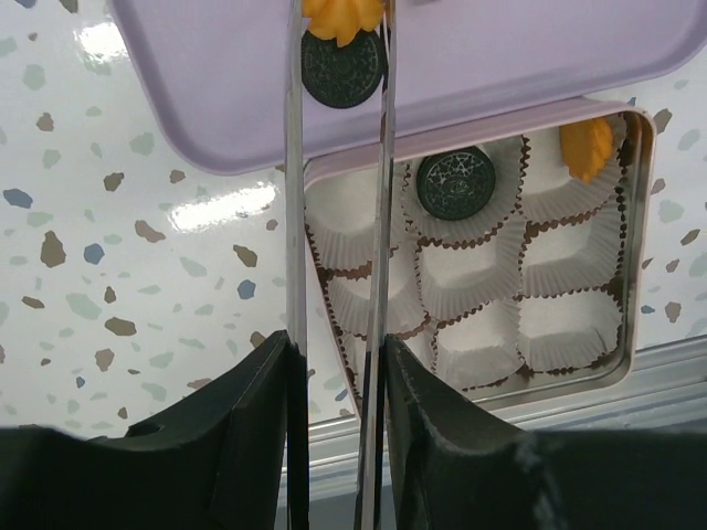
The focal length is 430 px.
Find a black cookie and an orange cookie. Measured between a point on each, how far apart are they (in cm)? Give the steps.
Black cookie: pixel (454, 183), depth ≈ 25.0 cm
Orange cookie: pixel (343, 17), depth ≈ 19.5 cm
Gap in the image plane ≈ 9.1 cm
Depth gap = 25.0 − 19.5 = 5.5 cm
Straight-line distance = √(gap in the image plane² + depth gap²) = √(9.1² + 5.5²) = 10.6 cm
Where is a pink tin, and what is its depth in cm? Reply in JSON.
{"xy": [635, 221], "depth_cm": 23.8}
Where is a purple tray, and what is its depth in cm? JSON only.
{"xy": [497, 55], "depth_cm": 23.6}
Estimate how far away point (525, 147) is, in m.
0.23
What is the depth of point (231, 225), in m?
0.28
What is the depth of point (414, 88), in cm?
24.1
